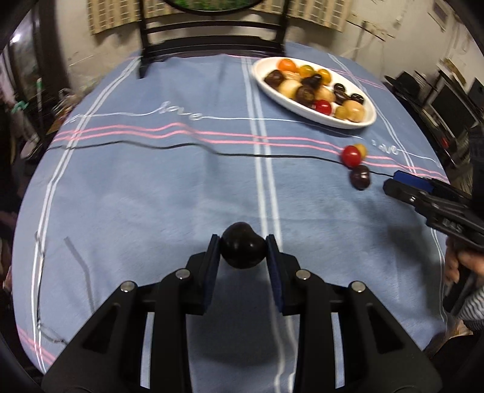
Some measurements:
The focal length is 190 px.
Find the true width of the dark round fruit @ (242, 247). About 3.0 centimeters.
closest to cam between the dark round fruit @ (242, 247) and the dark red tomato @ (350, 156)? The dark round fruit.
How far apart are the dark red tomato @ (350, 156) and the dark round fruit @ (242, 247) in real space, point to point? About 20.3 centimeters.
